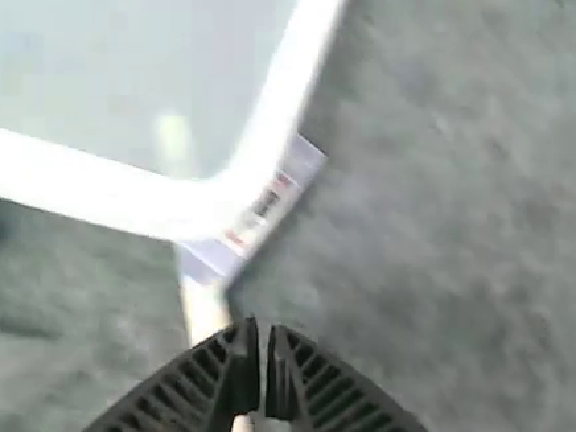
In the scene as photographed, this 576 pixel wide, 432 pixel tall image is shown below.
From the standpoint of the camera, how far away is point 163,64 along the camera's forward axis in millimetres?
236

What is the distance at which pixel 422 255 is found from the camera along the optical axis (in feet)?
0.691

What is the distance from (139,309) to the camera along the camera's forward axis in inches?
7.93

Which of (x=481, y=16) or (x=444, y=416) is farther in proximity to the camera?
(x=481, y=16)

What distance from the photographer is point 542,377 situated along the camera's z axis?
196 mm

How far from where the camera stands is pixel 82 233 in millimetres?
210

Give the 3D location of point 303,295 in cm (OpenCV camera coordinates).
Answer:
(0.5, 2.7, 20.4)

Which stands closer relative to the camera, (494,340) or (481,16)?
(494,340)

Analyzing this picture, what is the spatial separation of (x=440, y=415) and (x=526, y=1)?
7.00 inches

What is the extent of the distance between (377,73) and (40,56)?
13.0 cm

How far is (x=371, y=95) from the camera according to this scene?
235 mm

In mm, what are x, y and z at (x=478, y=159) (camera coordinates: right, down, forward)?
(73, -22, 226)

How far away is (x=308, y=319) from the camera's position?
0.660ft

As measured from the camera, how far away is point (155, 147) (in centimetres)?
22.2

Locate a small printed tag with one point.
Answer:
[268, 202]

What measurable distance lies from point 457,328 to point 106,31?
0.174m

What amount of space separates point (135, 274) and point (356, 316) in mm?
77
